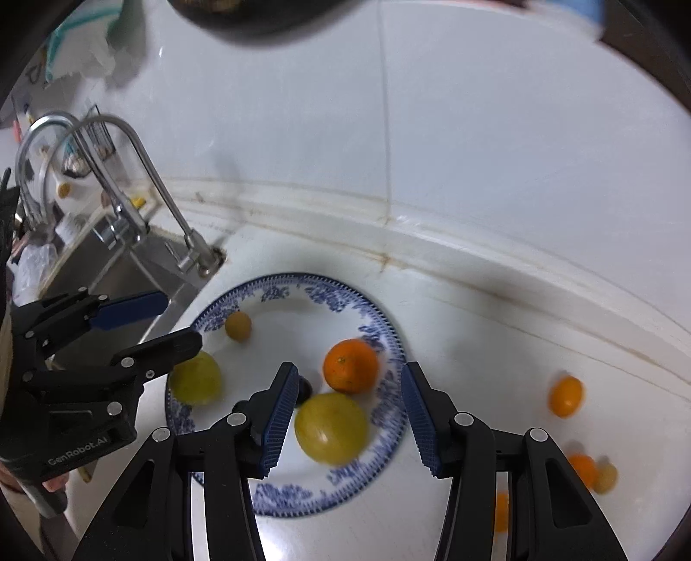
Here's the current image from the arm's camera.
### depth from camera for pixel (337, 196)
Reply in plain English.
The z-distance from the camera to pixel (337, 196) is 25.8 centimeters.

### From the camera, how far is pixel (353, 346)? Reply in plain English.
Pixel (353, 346) appears at a camera distance of 18.9 centimeters.

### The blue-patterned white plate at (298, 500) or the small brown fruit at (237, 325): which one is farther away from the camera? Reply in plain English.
From the camera's viewpoint, the farther of the blue-patterned white plate at (298, 500) and the small brown fruit at (237, 325) is the small brown fruit.

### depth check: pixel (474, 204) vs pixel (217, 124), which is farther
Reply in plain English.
Between pixel (474, 204) and pixel (217, 124), the more distant from the lens is pixel (217, 124).

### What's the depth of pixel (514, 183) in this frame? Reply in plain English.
The distance between the camera and pixel (514, 183) comes out to 15.9 centimeters.

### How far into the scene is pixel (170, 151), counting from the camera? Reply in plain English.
Along the camera's viewing axis, pixel (170, 151) is 31.2 centimeters out.

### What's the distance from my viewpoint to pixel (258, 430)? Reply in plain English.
Seen from the camera, pixel (258, 430) lies at a depth of 7.2 centimeters.

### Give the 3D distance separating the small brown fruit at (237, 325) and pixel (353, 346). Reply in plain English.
Taking depth into account, the small brown fruit at (237, 325) and pixel (353, 346) are 11.0 centimeters apart.

